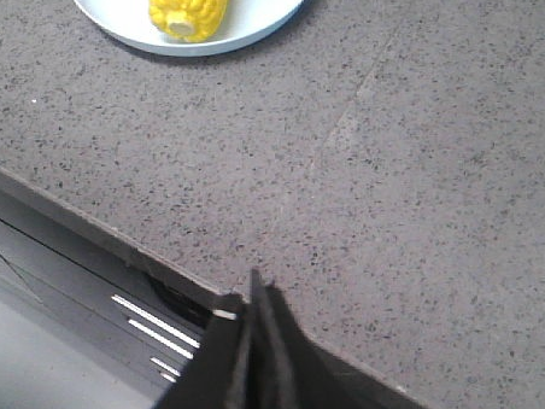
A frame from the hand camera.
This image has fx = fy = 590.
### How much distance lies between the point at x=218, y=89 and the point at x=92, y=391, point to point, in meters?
Somewhere around 0.819 m.

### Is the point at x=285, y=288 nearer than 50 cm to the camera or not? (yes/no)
Yes.

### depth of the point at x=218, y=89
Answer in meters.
I'd estimate 0.381 m.

